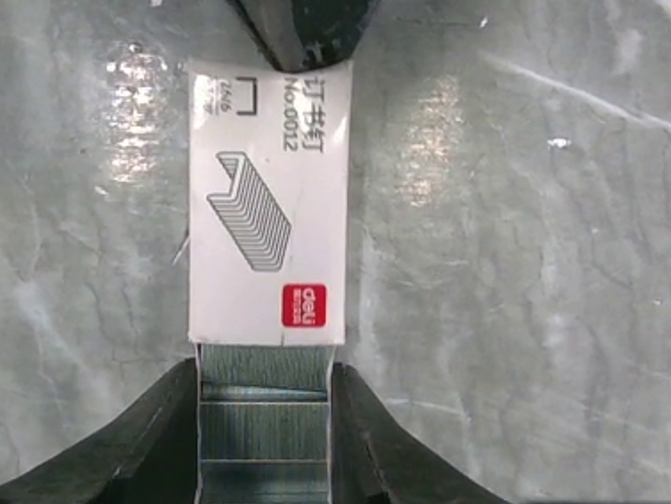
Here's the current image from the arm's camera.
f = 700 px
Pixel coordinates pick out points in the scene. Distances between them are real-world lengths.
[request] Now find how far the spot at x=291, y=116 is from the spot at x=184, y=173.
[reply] About 0.03 metres apart.
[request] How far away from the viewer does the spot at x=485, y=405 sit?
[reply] It's about 0.15 metres away.
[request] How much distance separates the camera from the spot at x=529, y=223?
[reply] Approximately 0.15 metres.
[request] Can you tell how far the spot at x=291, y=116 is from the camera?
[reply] Close to 0.14 metres.
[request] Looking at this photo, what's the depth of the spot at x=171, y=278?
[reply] Around 0.15 metres.
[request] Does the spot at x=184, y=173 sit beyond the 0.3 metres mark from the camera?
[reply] No.
